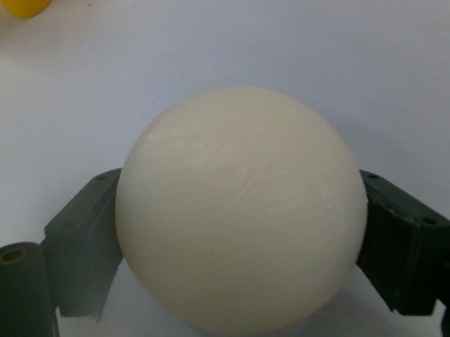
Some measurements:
Query: How far should the jaws open to grab the white ball seen at <241, 202>?
Result: 6.1 cm wide.
Query: What's the camera's distance to the white ball seen at <241, 202>?
Result: About 6.8 cm from the camera.
